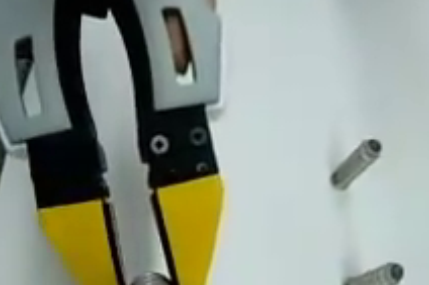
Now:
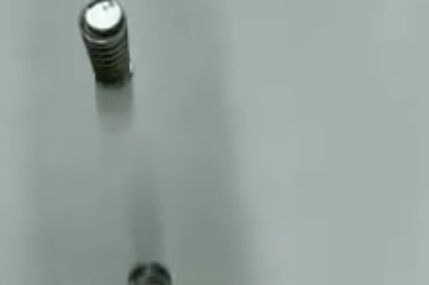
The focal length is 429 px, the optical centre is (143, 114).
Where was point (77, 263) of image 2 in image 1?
out of view
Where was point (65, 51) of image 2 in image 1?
[323, 274]
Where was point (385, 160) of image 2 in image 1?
out of view
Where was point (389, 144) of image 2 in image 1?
out of view
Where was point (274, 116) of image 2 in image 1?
out of view
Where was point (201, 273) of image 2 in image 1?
out of view
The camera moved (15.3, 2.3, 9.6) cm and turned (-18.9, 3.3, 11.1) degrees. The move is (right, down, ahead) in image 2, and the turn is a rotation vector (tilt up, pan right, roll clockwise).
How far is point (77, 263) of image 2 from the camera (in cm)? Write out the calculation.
Match in image 1: out of view, so can't triangulate
Estimated depth ≈ 16.8 cm
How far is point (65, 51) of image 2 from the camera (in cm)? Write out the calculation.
Match in image 1: (323, 274)
Lens distortion: too large to triangulate
Estimated depth ≈ 18.9 cm
